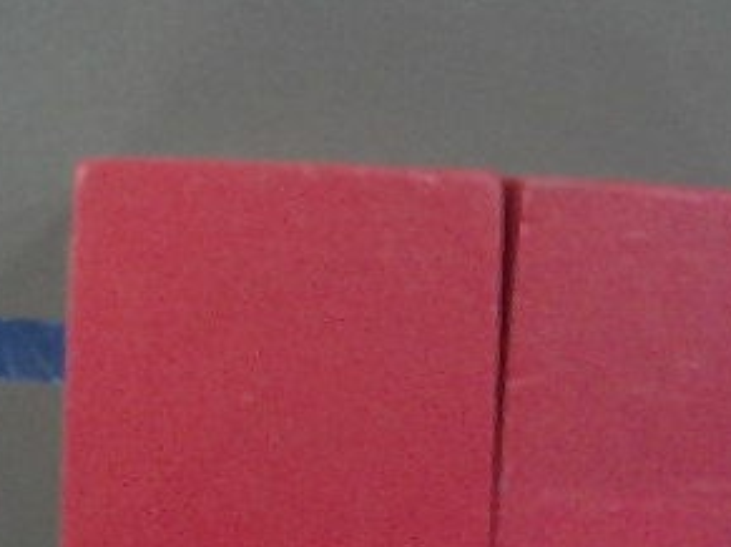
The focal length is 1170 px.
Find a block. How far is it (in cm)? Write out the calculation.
Location: (285, 355)
Edge pixels: (66, 375), (493, 390)
Span in pixels = √((493 - 66)² + (390 - 375)²) = 427 px
Real span ≈ 5.1 cm
Depth = focal length × real span / span in pixels = 1170 × 5.1 / 427 = 14.0 cm
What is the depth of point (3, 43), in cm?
18.4
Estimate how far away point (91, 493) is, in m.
0.14
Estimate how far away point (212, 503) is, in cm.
13.9
